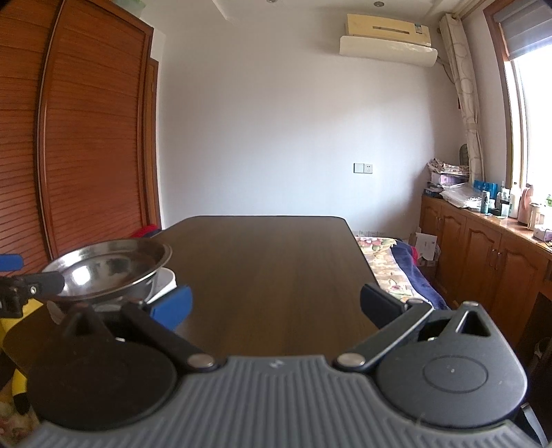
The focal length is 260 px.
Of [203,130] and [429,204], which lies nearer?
[429,204]

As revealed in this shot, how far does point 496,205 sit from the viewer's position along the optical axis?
44.19 inches

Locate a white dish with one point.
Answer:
(165,281)

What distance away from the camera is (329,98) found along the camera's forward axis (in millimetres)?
1802

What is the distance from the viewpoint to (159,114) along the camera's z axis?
6.448 feet

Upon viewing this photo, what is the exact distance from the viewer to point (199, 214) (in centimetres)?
217.8

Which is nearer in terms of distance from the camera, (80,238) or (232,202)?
(80,238)

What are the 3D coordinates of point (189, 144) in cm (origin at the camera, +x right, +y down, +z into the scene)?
(-78.2, -73.4, 202.0)

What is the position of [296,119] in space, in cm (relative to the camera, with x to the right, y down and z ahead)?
(12.9, -87.2, 187.8)

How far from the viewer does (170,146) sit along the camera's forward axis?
2.039 metres

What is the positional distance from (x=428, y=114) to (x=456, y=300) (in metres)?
1.468

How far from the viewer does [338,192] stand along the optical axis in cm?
198.9

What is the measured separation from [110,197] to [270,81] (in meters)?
1.515

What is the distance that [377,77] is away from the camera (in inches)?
66.70

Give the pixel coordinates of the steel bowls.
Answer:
[107, 272]

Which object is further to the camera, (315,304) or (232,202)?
(232,202)

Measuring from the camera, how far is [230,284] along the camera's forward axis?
0.349 meters

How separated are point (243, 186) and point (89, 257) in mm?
1878

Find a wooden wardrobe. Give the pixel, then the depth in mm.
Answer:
(69, 155), 711 mm

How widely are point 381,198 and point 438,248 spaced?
62.6 cm
